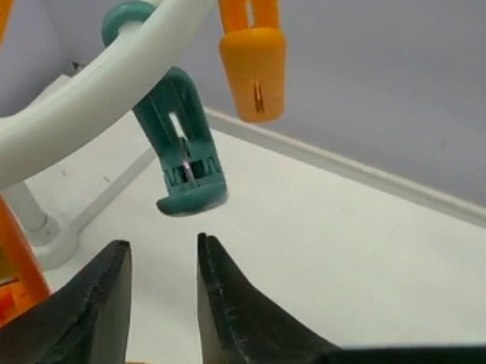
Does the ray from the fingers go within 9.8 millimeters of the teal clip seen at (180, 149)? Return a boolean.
False
